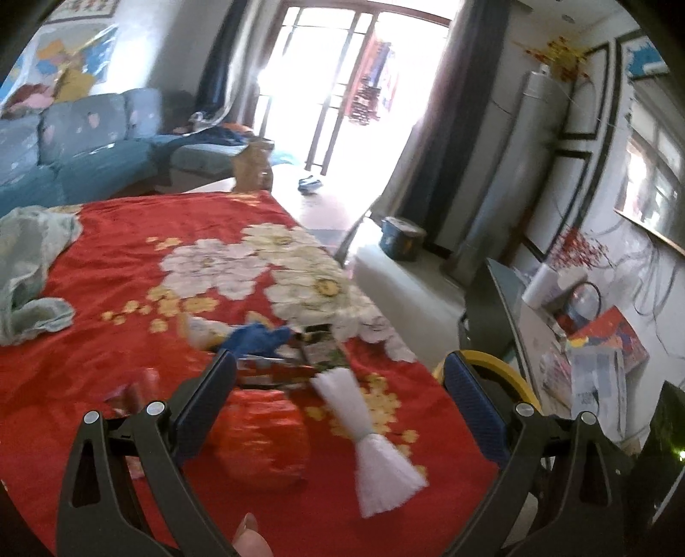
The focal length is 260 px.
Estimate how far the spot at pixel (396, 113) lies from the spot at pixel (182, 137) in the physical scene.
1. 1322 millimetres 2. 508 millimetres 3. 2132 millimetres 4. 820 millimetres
3
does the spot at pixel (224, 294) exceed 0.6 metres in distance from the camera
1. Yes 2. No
2
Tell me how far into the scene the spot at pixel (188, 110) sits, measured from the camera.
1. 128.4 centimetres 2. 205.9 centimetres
2
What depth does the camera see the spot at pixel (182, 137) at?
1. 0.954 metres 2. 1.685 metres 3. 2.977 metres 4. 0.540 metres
2
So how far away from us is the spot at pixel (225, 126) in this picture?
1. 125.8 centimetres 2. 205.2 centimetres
2
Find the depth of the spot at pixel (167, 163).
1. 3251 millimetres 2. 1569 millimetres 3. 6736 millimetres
2
